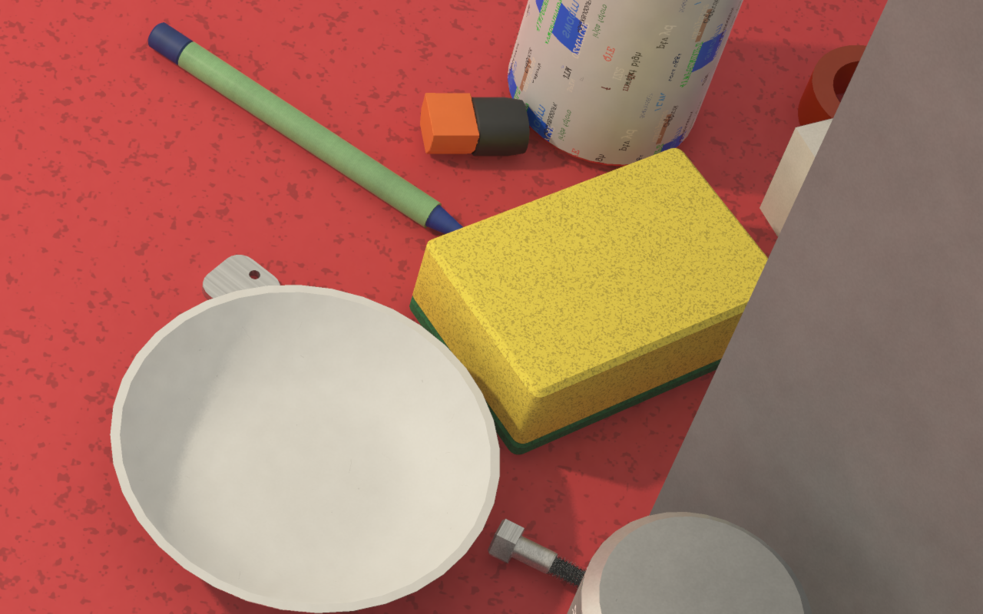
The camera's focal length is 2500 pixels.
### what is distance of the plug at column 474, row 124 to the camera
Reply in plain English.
It's 916 mm away.

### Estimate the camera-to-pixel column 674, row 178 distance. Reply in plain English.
The camera is 890 mm from pixel column 674, row 178.

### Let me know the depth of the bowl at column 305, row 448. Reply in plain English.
About 830 mm from the camera.

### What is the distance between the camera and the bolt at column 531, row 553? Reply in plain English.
817 mm, roughly.

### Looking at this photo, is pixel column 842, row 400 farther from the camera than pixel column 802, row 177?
No.

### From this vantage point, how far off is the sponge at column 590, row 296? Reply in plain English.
Maybe 850 mm.

